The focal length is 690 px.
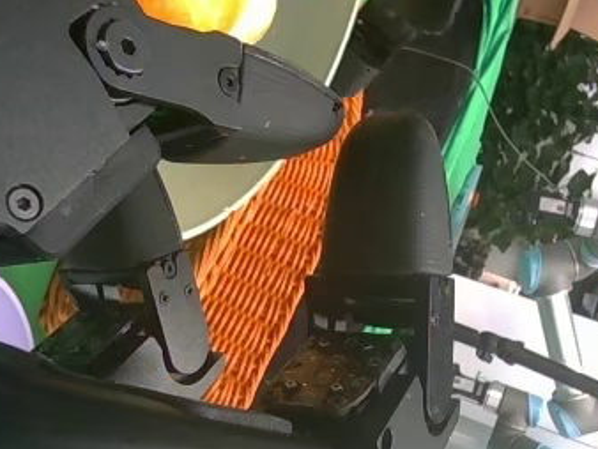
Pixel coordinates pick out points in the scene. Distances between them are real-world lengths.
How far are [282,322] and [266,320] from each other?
0.011 meters

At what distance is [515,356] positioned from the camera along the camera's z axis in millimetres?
917

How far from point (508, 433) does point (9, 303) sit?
1336 millimetres

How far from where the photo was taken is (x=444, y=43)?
113.0 centimetres

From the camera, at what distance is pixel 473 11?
114.8 cm

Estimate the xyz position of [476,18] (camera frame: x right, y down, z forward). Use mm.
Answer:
(292, -335, 1142)

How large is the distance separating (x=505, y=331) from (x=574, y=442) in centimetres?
39.1

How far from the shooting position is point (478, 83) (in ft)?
3.713

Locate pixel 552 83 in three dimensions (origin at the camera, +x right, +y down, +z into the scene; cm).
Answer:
(138.6, -76.5, 374.5)

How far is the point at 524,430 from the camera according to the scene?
142.7 centimetres

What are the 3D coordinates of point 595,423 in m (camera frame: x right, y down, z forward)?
(0.714, 0.478, 1.572)

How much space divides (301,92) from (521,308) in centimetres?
190.9

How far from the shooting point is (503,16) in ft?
3.854

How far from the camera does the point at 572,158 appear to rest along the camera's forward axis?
408.9 cm

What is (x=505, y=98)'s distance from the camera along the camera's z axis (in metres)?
4.005

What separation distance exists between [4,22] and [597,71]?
4180 mm

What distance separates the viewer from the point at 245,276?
1.615 ft

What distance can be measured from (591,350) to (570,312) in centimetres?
34.3
